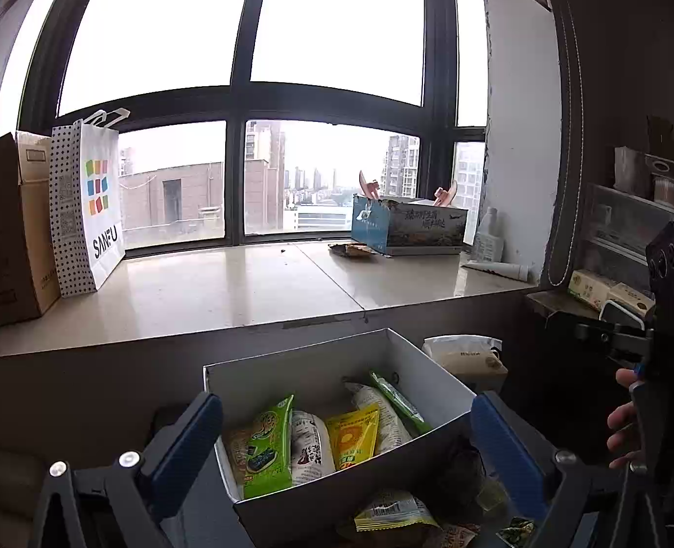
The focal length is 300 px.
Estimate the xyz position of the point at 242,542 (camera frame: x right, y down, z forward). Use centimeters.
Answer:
(-11.0, 28.7, 21.8)

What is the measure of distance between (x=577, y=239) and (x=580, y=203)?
11.5 centimetres

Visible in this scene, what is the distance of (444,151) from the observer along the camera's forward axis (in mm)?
1054

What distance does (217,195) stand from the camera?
89.5 cm

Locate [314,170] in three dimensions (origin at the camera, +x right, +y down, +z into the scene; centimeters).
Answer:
(-7.7, -35.6, 99.2)

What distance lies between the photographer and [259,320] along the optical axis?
457mm

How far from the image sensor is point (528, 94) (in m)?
0.636

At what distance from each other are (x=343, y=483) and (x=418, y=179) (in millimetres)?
1116

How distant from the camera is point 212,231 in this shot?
0.925 metres

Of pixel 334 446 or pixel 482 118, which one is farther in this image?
pixel 482 118

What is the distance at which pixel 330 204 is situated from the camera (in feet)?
3.455

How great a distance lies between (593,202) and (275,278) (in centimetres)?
95.1

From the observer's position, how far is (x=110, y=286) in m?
0.563

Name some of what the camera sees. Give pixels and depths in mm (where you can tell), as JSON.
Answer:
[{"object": "green seaweed pack", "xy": [262, 448], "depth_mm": 315}, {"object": "tissue pack", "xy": [463, 357], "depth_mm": 452}, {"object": "yellow pack", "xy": [353, 438], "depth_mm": 345}, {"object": "white open box", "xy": [306, 365], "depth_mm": 415}, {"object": "stone window sill", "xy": [238, 286]}]

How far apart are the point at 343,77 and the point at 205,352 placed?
3.143 feet

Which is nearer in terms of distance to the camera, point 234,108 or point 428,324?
point 428,324

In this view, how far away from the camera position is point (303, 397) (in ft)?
1.401

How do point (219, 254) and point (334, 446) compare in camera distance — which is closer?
point (334, 446)
